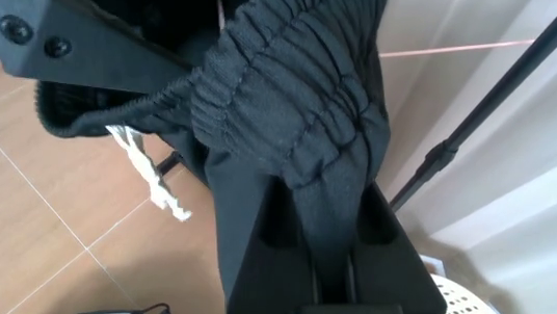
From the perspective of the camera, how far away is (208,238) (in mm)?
1253

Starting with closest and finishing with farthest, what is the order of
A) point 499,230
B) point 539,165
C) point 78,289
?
1. point 539,165
2. point 499,230
3. point 78,289

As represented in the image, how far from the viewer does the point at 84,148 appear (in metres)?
1.391

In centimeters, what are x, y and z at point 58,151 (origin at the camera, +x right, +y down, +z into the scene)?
(-89.0, -2.3, 137.2)

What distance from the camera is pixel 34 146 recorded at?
4.504ft

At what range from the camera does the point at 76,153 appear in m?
1.376

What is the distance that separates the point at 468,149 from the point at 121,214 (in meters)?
1.183

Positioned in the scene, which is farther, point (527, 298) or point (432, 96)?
point (527, 298)

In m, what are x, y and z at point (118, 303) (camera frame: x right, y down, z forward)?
(-0.530, 0.486, 1.123)

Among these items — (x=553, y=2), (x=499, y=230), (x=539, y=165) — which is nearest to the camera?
(x=553, y=2)

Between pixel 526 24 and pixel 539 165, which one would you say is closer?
pixel 526 24

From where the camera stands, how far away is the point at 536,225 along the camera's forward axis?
0.798 metres

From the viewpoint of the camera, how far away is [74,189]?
1.299 metres

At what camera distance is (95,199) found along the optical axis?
1.290 metres

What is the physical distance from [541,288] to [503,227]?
239mm

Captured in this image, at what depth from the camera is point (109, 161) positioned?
54.20 inches

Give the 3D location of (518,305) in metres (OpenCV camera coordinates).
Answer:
(0.778, 0.481, 1.053)

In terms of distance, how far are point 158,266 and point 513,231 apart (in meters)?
1.116

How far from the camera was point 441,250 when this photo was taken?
1.130 m

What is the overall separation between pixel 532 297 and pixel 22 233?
169.5 cm

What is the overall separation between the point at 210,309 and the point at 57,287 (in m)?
0.512

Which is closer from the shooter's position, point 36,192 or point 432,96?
point 432,96

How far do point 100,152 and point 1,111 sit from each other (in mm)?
471
